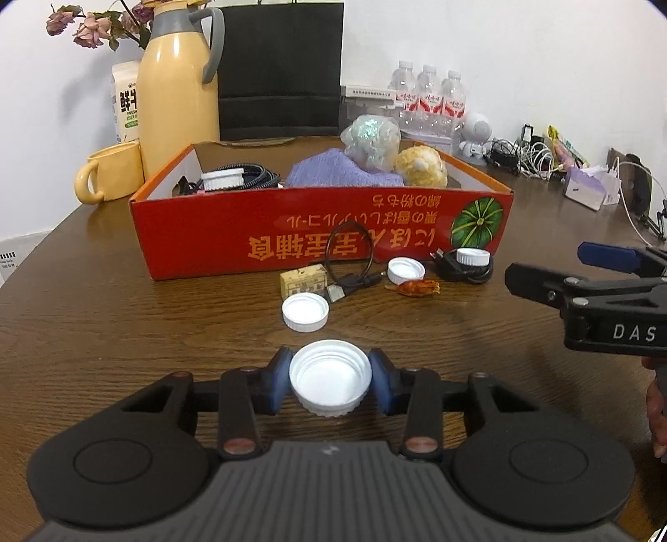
the white bottle cap located at (330, 377)/the yellow thermos located at (179, 79) farther from lens	The yellow thermos.
camera depth of the smaller white cap located at (305, 312)	19.8 centimetres.
more remote of the spot at pixel (369, 67) and the yellow mug located at (111, 172)	The spot at pixel (369, 67).
the cork block located at (303, 281) range from camera	20.9 centimetres.
deeper object, the black paper bag located at (279, 66) vs the red box located at (317, 233)	The black paper bag.
depth reading for the spot at pixel (276, 163)	41.0 centimetres.
